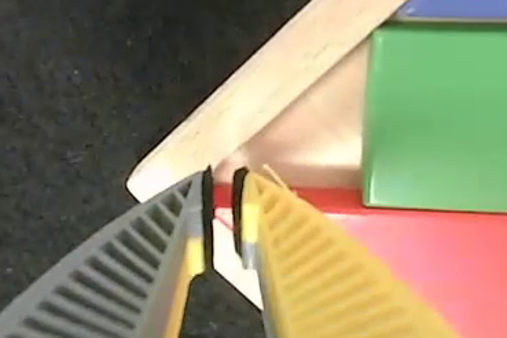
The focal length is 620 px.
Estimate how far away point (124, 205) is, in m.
0.14
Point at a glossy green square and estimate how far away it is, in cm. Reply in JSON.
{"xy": [471, 113], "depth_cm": 11.9}
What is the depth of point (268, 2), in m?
0.12
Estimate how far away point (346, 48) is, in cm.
11.9
